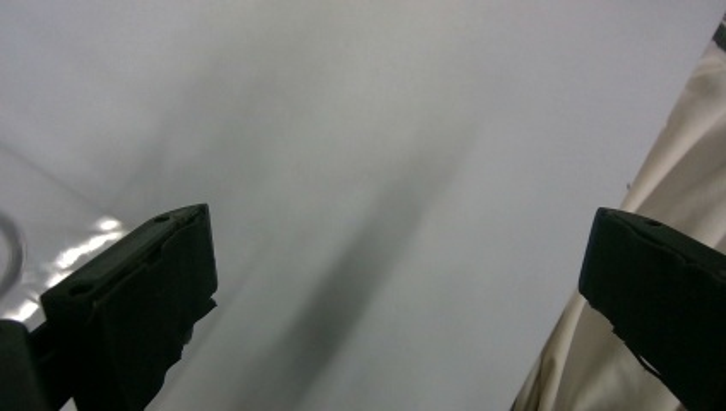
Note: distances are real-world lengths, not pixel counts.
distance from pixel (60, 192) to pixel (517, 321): 21.7 centimetres.
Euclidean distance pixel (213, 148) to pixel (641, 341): 16.4 centimetres.
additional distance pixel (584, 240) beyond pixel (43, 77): 3.7 centimetres.
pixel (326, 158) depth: 17.5 centimetres.
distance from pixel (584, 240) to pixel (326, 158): 14.1 centimetres.
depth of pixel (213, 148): 16.7 centimetres.
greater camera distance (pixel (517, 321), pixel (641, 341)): Pixel (517, 321).
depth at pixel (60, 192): 15.5 centimetres.
